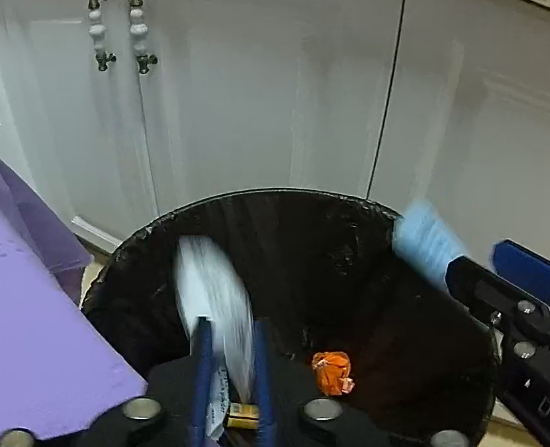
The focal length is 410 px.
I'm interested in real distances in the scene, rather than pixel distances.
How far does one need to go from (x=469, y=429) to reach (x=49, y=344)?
0.737 ft

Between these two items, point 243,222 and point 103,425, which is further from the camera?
point 243,222

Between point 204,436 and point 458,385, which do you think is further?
point 458,385

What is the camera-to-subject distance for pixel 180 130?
0.555 metres

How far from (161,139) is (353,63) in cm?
31.4

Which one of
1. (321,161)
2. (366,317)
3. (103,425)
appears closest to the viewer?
(103,425)

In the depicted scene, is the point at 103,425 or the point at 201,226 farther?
the point at 201,226

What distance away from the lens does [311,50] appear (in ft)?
1.328

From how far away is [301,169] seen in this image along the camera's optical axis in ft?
1.664

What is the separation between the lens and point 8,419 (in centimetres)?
11.4

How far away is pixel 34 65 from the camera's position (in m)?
0.601

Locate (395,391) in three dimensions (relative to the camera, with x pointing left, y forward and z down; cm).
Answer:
(-10.7, 32.3, 14.4)

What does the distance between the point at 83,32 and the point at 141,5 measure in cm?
14.7

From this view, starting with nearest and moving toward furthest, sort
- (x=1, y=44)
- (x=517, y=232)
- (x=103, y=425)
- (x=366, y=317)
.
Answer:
1. (x=103, y=425)
2. (x=366, y=317)
3. (x=517, y=232)
4. (x=1, y=44)

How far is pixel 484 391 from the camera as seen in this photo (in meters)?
0.212

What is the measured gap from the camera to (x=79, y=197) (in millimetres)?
797

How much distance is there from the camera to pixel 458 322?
272 millimetres

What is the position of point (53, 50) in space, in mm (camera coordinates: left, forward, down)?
(357, 557, -289)

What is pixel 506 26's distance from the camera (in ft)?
0.963

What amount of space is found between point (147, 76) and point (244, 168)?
0.187 m

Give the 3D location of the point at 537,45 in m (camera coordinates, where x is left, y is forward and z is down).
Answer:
(-0.241, 0.287, -0.159)

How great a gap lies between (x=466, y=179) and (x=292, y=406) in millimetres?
392

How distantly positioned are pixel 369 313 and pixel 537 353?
27.0 centimetres
